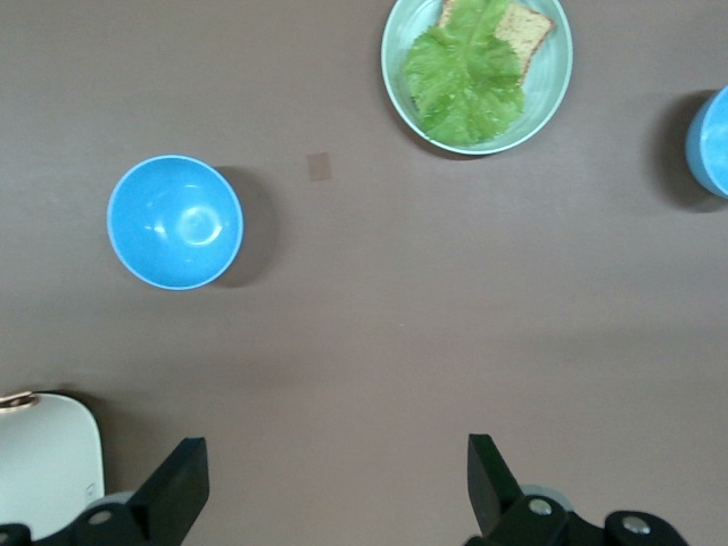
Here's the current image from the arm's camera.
<question>Depth of the spot at pixel 702,47 from the viewer, in centimetres? A rough figure will do. Number only.</question>
<answer>48</answer>
<question>Depth of the spot at pixel 323,363 from the viewer, in centimetres? A rough figure will do. Number only.</question>
<answer>52</answer>
<question>Depth of the spot at pixel 429,407 from the viewer, in centimetres? A rough figure will do. Number only.</question>
<answer>53</answer>
<question>Depth of the spot at pixel 520,124 from the viewer, in centimetres? A rough figure will do. Number only.</question>
<answer>47</answer>
<question>Depth of the spot at pixel 281,178 from the viewer, in centimetres? A rough figure will do. Number only.</question>
<answer>49</answer>
<question>Depth of the spot at pixel 327,237 from the viewer, in centimetres? A rough figure will do. Number only.</question>
<answer>50</answer>
<question>Distance from camera to the spot at pixel 537,422: does it exceed 70 cm?</question>
<answer>No.</answer>
